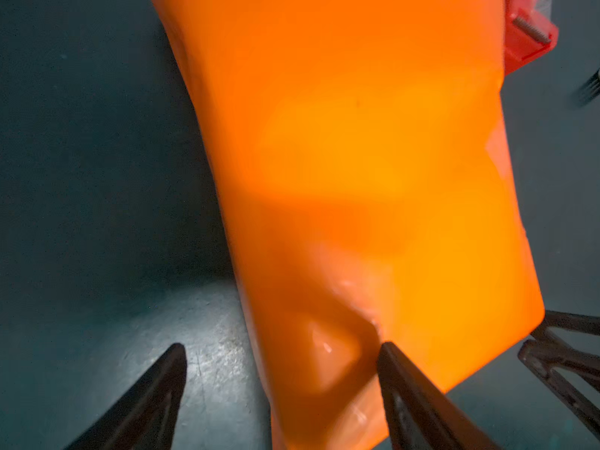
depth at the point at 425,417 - 2.7 in.
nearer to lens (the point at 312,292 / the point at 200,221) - The point at 312,292.
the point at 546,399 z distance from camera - 10.9 in.
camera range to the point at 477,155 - 4.2 in.
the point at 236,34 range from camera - 2.7 in.
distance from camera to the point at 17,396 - 4.4 in.
